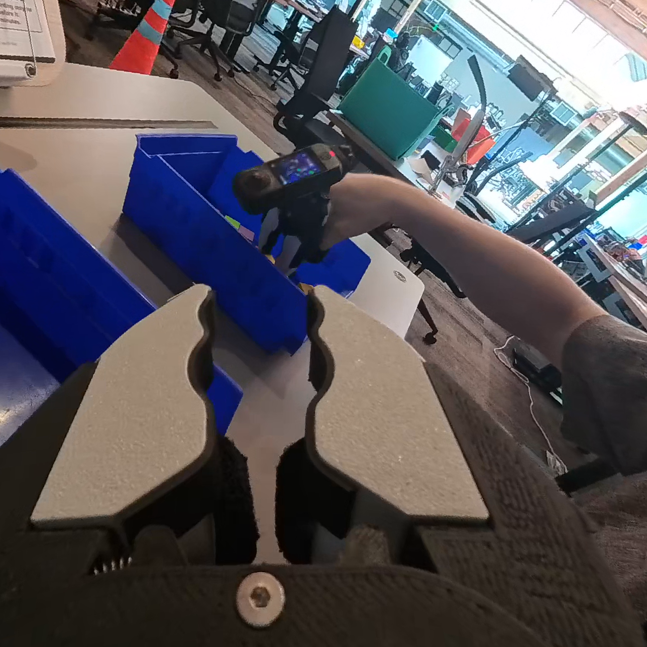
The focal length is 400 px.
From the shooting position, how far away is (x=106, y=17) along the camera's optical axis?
109.75 inches

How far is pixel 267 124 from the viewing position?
11.664 ft

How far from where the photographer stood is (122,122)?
0.627 meters

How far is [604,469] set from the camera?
0.859m

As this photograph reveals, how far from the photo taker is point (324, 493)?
0.239ft

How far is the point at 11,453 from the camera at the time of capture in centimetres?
6.5

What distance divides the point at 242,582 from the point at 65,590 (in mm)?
22

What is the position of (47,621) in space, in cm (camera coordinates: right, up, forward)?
(-3.2, -3.5, 4.3)

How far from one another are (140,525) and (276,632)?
0.089 feet

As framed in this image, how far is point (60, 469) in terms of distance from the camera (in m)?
0.063

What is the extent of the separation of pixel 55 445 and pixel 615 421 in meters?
0.508

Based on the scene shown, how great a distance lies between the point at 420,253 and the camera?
230.7 centimetres

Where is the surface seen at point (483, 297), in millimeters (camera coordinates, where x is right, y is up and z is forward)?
(188, 32, 527)

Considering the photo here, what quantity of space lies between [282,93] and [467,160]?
2271mm

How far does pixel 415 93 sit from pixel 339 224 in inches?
68.27

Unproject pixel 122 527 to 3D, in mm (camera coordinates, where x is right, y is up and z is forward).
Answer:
(-31, -31, 58)

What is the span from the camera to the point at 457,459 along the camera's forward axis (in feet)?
0.247
